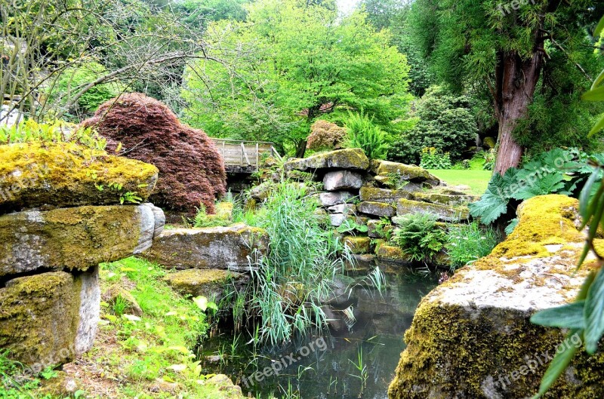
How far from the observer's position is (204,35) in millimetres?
4668

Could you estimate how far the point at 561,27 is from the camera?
5070 mm

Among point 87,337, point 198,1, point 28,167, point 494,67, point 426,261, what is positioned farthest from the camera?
point 198,1

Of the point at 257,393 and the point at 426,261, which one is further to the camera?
the point at 426,261

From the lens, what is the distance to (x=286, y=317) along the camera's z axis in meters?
4.58

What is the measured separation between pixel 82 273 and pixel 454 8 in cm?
589

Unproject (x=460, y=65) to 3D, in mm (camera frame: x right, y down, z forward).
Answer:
(2510, -2121, 5957)

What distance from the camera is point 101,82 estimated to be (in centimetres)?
413

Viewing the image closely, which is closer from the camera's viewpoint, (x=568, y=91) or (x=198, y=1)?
(x=568, y=91)

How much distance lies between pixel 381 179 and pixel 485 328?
7888 millimetres

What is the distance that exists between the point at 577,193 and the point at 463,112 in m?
13.5

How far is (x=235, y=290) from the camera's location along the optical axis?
4488 mm

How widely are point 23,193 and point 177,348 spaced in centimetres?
154

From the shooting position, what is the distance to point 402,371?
1.49m

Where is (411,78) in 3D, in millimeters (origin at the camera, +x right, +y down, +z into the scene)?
(6182, -6841, 21125)

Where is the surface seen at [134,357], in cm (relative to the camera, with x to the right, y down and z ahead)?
(-120, 113, 268)

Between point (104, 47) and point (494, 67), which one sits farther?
point (494, 67)

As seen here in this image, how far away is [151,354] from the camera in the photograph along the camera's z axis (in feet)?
9.37

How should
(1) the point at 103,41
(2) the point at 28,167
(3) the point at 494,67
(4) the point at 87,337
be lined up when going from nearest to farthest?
(2) the point at 28,167 → (4) the point at 87,337 → (1) the point at 103,41 → (3) the point at 494,67

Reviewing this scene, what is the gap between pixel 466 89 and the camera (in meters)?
6.68

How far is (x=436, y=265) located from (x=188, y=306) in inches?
200

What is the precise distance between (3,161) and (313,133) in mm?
8796

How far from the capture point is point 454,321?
1313 millimetres
